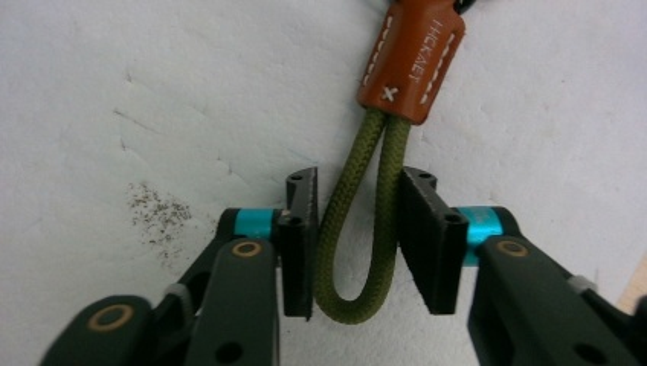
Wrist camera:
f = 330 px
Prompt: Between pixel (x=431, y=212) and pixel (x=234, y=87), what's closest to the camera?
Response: Pixel (x=431, y=212), it seems.

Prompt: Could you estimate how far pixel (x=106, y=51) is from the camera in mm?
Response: It's about 101 mm away.

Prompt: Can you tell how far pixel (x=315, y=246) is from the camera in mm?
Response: The camera is 81 mm from pixel (x=315, y=246).

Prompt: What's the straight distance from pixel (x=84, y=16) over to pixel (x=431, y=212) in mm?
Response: It's about 114 mm.

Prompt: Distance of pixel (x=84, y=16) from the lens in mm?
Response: It's about 99 mm away.

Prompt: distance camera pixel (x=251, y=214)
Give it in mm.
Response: It's 79 mm away.

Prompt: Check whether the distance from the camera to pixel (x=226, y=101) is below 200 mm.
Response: yes

